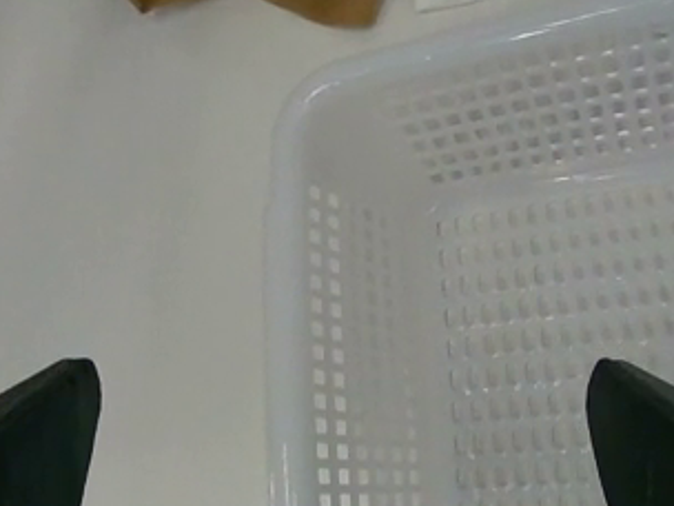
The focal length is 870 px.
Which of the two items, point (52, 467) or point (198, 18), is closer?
point (52, 467)

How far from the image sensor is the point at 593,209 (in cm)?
42.5

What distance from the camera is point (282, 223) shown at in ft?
1.230

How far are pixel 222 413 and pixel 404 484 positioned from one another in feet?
0.408

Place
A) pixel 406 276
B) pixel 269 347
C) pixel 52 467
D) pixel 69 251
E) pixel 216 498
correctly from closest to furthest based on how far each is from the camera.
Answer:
1. pixel 52 467
2. pixel 269 347
3. pixel 406 276
4. pixel 216 498
5. pixel 69 251

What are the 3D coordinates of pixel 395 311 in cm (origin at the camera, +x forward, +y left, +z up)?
(42.5, -2.9, -2.9)

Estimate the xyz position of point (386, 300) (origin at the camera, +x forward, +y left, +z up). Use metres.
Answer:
(0.421, -0.024, -0.023)

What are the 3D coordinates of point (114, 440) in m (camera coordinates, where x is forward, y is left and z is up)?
(0.502, 0.129, -0.108)

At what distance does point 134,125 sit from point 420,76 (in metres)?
0.244

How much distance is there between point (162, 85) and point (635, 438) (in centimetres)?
47.3

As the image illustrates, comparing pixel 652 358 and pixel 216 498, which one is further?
pixel 216 498

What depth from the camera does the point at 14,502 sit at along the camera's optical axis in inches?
4.42

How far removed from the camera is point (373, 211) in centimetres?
42.1

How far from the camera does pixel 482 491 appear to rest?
1.356 ft

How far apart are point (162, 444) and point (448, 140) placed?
0.233 metres

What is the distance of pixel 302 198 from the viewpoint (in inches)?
14.92

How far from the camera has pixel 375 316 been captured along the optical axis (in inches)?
16.09

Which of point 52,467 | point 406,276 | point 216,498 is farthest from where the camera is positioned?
point 216,498

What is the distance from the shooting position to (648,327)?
1.319ft

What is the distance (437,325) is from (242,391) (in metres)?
0.116

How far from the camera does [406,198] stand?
440 mm

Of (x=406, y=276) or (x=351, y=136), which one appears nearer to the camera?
(x=351, y=136)

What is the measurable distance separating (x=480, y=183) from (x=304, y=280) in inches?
4.81
